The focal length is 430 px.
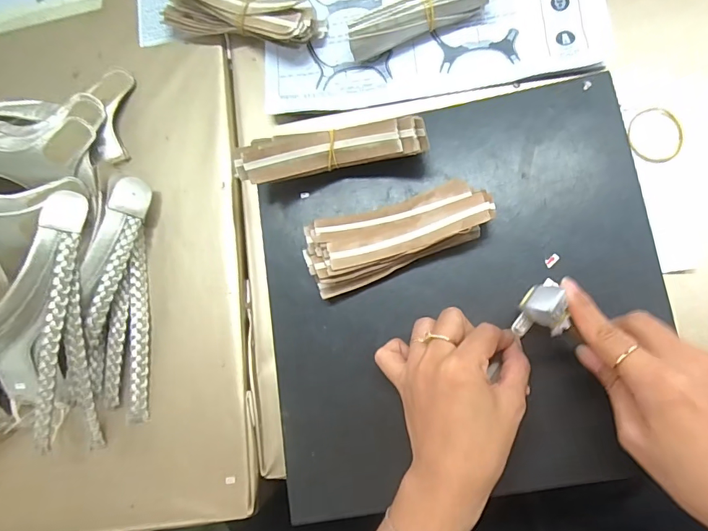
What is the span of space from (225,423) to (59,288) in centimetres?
16.5

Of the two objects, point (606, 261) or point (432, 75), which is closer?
point (606, 261)

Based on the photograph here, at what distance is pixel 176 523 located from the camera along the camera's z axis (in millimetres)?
360

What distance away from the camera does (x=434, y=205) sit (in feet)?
1.066

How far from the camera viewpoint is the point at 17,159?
0.403 meters

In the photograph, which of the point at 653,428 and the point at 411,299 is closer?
the point at 653,428

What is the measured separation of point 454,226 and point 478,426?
139mm

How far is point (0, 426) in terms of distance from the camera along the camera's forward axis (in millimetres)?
394

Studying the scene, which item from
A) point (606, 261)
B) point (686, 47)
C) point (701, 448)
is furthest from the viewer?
point (686, 47)

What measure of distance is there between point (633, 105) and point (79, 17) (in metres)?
0.525

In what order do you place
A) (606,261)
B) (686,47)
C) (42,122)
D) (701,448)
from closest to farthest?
(701,448) → (606,261) → (686,47) → (42,122)

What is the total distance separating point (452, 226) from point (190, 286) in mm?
232

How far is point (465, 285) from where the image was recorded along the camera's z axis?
0.324m

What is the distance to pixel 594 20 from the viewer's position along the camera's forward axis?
361mm

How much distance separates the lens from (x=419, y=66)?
0.389 m

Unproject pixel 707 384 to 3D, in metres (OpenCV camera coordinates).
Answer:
(0.182, 0.061, 0.201)

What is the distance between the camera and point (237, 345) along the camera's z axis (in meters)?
0.379

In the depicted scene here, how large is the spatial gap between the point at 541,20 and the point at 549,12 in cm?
1.0

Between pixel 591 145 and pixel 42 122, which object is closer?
pixel 591 145

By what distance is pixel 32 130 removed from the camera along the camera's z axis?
0.416 meters

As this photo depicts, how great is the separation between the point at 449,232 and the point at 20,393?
1.220 feet

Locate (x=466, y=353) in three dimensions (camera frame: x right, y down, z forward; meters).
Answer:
(0.070, 0.054, 0.257)

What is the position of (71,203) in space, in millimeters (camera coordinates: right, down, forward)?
(-220, -49, 374)
